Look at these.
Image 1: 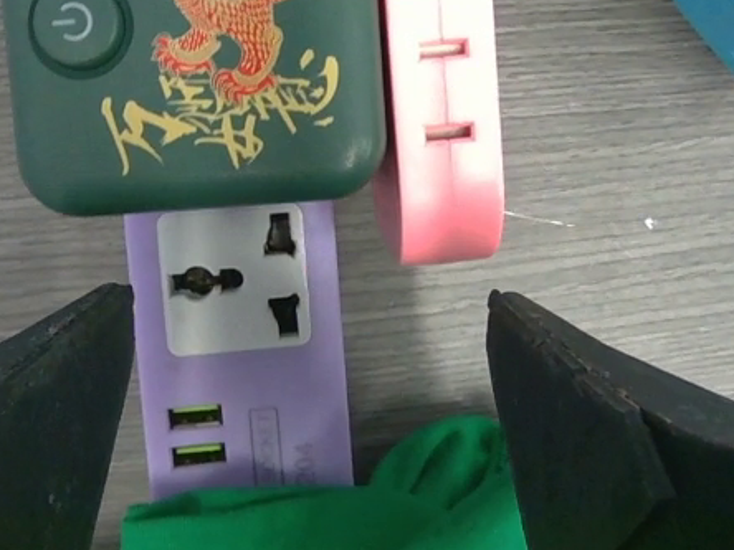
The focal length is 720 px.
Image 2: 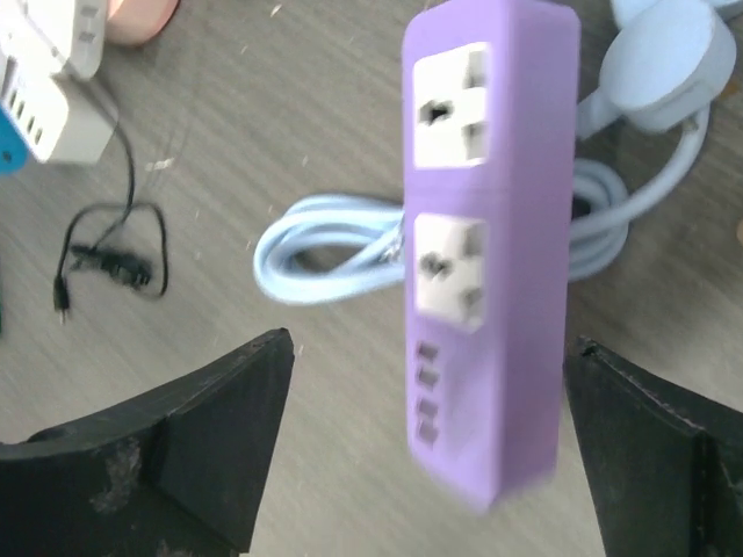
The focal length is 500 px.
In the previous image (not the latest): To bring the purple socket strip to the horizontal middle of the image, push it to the right.
